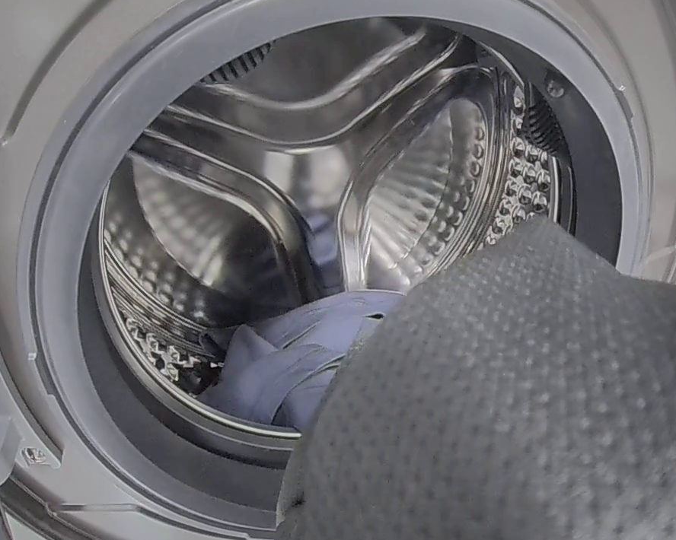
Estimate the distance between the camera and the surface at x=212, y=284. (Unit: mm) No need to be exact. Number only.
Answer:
497
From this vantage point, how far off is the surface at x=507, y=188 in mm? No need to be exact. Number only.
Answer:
463
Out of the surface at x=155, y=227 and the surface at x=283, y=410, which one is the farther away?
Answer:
surface at x=155, y=227
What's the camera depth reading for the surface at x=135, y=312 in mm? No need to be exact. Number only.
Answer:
438
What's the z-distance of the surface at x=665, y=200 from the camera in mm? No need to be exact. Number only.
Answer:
197
